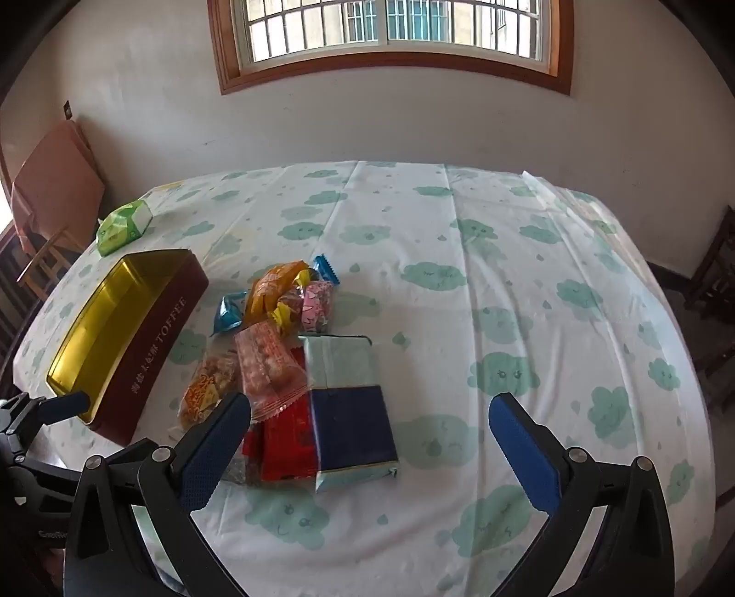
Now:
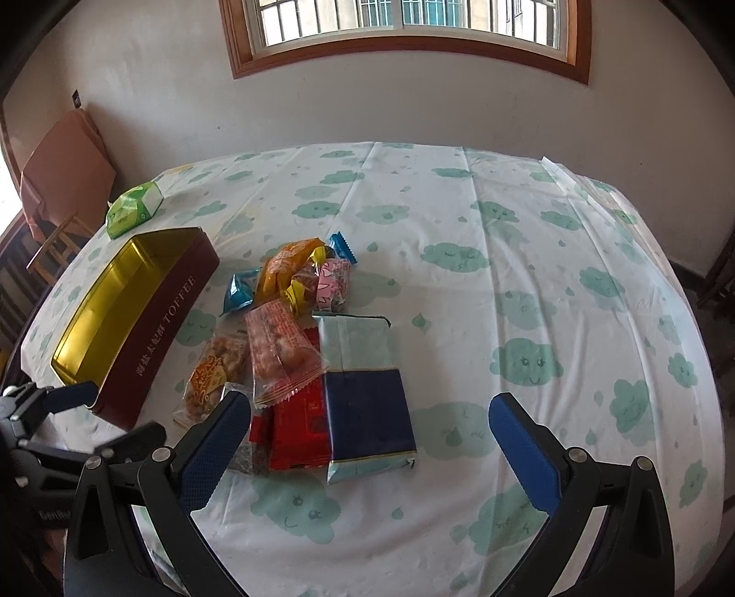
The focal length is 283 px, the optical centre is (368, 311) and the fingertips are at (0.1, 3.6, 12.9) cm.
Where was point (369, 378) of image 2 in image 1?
[352, 394]
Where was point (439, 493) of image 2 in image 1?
[421, 500]
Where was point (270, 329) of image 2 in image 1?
[259, 349]
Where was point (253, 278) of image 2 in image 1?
[242, 300]
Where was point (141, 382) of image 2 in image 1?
[136, 400]
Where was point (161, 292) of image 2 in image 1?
[153, 313]
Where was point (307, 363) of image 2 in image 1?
[293, 381]
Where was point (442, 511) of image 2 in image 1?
[425, 517]
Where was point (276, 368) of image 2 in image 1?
[265, 386]
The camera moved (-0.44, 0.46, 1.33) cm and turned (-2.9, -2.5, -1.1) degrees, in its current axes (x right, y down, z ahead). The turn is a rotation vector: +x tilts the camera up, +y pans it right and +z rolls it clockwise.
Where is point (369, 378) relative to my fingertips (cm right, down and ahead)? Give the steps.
Match in image 1: (352, 394)
Lens distortion: small
Without the rotation = (352, 394) rotated by (2.9, 2.5, 1.1) degrees = (363, 378)
Parallax in x = 363 − 369 = -6 px, too small to triangulate
Estimated depth ≈ 17.9 cm
Right of the camera = (x − centre x) × depth ÷ focal length = (369 − 368) × 17.9 ÷ 283 = 0.1 cm
Down from the camera = (y − centre y) × depth ÷ focal length = (378 − 311) × 17.9 ÷ 283 = 4.2 cm
From the fingertips = (right, down, depth) − fingertips = (0.1, 4.2, 17.9) − (0.1, 3.6, 12.9) = (0.0, 0.6, 5.0) cm
Is that point where the fingertips would close? no
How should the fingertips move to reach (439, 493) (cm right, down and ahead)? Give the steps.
Match in image 1: (421, 500)
Lens distortion: too large to triangulate
Estimated depth ≈ 14.7 cm
Right of the camera ≈ 4.5 cm
Down from the camera ≈ 11.6 cm
From the fingertips = (right, down, depth) − fingertips = (4.5, 11.6, 14.7) − (0.1, 3.6, 12.9) = (4.4, 8.0, 1.8) cm
Is that point where the fingertips would close? no
